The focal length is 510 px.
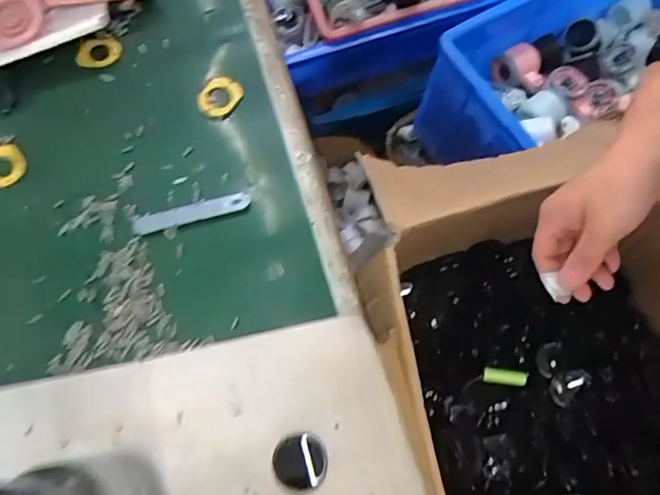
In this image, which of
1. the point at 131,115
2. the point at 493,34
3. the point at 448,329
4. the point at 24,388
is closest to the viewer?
the point at 24,388

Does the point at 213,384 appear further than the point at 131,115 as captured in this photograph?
No

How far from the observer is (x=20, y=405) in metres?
0.38

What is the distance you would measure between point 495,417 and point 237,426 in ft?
1.11

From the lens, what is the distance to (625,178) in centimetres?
32.9

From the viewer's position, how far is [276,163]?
17.68 inches

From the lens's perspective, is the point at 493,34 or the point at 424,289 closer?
the point at 424,289

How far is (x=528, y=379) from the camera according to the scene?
23.64 inches

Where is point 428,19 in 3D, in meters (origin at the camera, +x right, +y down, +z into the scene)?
(0.161, -0.374, 0.843)

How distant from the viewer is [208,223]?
429 mm

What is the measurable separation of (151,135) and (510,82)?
59.6cm

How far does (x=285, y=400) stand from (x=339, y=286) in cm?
9.6

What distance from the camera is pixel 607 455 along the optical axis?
0.54 m

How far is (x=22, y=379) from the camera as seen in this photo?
38.9 cm

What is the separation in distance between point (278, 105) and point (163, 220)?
0.487 ft

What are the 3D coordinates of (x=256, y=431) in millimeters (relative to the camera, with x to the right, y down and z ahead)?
(-54, 134, 375)

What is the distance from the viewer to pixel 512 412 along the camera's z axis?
0.59 metres

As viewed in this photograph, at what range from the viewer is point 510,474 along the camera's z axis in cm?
55.8

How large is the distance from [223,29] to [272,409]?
1.163 ft

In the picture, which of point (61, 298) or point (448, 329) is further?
point (448, 329)

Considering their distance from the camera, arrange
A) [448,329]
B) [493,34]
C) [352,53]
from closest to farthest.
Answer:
[448,329], [493,34], [352,53]

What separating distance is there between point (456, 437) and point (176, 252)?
373mm

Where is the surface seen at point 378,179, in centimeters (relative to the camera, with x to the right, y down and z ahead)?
(4.8, -6.8, 51.6)
